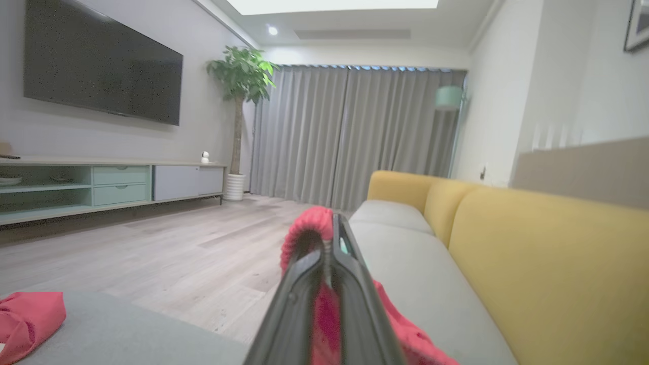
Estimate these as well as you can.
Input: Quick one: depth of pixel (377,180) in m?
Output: roughly 2.77 metres
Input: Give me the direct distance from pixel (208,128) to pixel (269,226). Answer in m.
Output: roughly 1.61 metres
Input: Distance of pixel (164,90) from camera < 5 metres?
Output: yes
